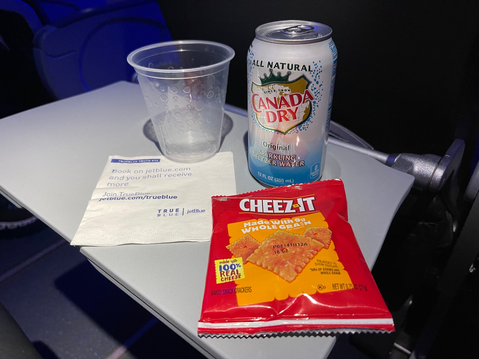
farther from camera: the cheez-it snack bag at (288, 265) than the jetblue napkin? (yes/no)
no
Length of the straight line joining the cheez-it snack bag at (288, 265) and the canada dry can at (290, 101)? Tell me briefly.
Somewhere around 4.3 inches.
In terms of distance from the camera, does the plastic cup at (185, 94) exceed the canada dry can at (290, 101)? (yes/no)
yes
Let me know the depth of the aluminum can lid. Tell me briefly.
Somewhere near 11.4 inches.
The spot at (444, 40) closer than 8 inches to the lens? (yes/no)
no
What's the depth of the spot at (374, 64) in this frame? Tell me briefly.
About 16.4 inches from the camera.
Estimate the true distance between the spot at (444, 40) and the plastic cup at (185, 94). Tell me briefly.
roughly 8.9 inches
